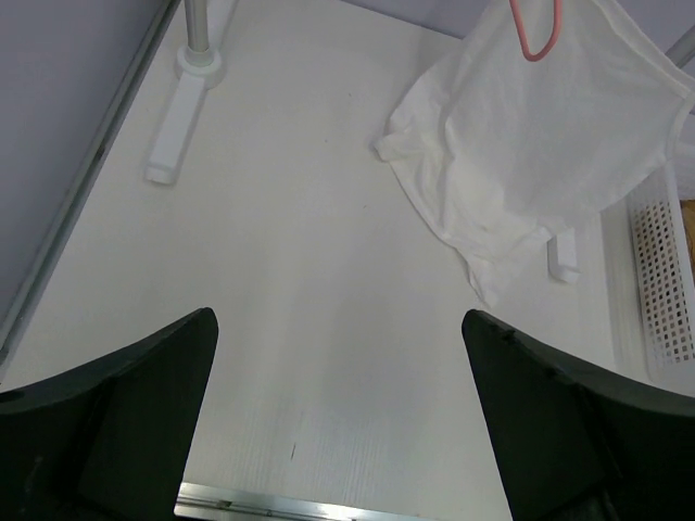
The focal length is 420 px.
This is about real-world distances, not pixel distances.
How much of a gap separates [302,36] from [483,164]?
0.328 metres

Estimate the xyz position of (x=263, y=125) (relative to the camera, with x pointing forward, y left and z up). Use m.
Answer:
(0.553, 0.112, 0.182)

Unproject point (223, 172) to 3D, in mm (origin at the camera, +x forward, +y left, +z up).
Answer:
(516, 154, 113)

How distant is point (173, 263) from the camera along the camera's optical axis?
46.3 centimetres

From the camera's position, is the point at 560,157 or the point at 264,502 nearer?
the point at 264,502

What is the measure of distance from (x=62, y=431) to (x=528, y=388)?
0.308ft

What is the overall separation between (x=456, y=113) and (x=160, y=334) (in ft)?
1.797

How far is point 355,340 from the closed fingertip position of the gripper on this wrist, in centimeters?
33.5

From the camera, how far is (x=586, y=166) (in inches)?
19.22

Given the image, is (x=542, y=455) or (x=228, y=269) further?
(x=228, y=269)

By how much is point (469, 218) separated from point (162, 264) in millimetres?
385

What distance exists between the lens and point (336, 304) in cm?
48.7

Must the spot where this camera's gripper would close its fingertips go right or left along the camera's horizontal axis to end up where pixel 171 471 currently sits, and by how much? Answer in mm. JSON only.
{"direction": "left", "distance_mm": 45}

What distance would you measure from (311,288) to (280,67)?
32.7cm

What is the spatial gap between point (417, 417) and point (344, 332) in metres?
0.122

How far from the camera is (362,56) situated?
63.5 cm

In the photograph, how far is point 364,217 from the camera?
0.537 m

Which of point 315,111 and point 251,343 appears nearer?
point 251,343

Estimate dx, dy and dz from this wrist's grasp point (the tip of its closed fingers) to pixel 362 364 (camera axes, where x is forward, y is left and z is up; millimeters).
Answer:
(320, -16, -91)

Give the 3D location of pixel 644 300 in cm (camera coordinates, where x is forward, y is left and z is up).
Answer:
(56.9, -40.1, -4.8)

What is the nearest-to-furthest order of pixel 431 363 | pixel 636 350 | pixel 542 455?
pixel 542 455
pixel 431 363
pixel 636 350

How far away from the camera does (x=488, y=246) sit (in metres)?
0.557

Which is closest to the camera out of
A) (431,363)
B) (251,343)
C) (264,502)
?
(264,502)

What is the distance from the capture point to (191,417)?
124 millimetres

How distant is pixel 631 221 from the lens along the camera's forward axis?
2.051 ft

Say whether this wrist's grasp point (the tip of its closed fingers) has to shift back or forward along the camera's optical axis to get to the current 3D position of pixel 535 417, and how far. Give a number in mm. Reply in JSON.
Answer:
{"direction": "back", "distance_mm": 54}

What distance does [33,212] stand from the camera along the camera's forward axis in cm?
44.2
